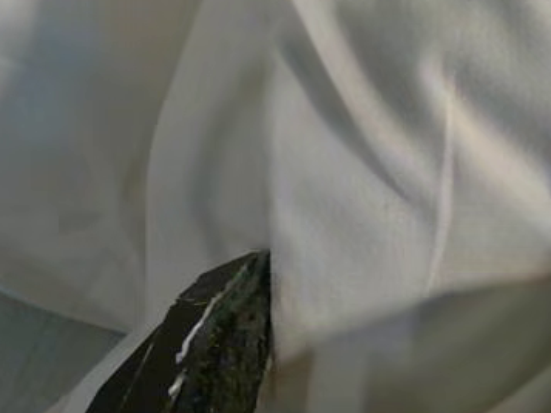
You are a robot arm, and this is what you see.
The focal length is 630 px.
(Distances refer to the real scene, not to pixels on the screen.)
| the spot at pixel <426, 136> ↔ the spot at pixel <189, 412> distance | 2.0 inches |
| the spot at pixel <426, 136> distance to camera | 3.7 inches |
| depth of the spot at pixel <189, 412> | 3.0 inches |
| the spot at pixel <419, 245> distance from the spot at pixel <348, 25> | 1.4 inches |
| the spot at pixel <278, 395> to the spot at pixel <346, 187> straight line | 1.5 inches |
